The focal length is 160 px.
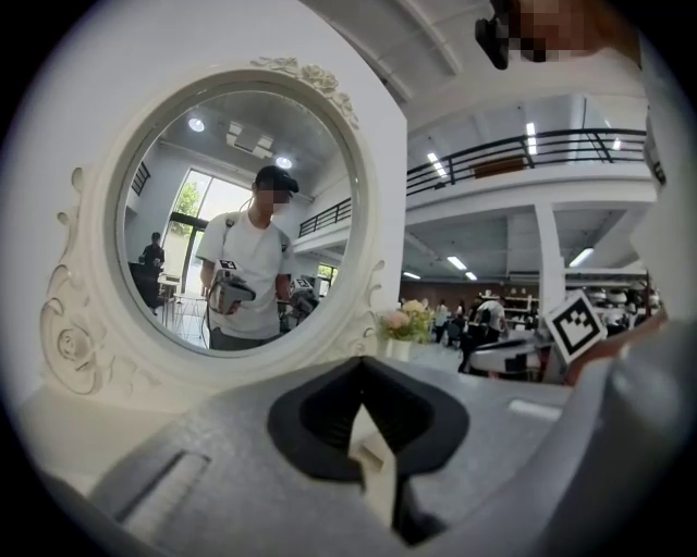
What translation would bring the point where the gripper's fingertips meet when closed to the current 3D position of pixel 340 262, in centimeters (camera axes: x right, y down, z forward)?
(-4.0, -8.5, 28.2)

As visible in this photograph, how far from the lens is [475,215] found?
220.8 cm

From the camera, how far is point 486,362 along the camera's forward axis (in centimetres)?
18.5

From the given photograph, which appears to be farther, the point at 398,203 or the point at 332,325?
the point at 398,203

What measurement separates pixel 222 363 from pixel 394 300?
0.52m

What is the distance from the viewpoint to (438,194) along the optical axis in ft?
8.40

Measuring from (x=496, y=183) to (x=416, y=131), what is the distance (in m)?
2.87

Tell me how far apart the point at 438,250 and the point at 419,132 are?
354.0 cm

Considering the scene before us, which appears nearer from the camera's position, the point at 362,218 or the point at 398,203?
the point at 362,218

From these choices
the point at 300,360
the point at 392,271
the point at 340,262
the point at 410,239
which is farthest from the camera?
the point at 410,239

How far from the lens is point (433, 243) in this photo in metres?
4.53

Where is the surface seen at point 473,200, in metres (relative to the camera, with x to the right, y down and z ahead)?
(1.888, -1.191, 2.135)

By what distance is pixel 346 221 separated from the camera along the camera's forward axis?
1.357 ft

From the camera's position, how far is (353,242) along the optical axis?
0.41 m

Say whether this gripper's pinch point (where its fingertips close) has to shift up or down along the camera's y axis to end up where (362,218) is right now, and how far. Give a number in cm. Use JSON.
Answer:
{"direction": "up", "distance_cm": 20.8}

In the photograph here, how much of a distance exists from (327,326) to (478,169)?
4022mm

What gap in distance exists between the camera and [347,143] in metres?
0.41

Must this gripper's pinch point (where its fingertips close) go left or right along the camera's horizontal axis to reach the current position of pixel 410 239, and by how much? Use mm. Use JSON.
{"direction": "right", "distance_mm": 1492}

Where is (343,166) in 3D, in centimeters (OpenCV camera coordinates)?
(-2.8, -30.8, 41.5)

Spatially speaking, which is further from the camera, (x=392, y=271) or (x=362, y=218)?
(x=392, y=271)

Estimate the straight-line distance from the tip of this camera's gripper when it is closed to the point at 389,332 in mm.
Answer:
406

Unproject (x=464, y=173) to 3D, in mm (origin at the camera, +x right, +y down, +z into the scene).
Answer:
(2256, -2090, 2660)

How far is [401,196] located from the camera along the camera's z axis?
2.085 ft

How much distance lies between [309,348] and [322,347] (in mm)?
30

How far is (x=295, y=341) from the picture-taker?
30.4 centimetres

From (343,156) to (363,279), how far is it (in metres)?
0.36

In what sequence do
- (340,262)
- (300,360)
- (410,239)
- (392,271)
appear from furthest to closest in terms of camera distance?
(410,239)
(392,271)
(340,262)
(300,360)
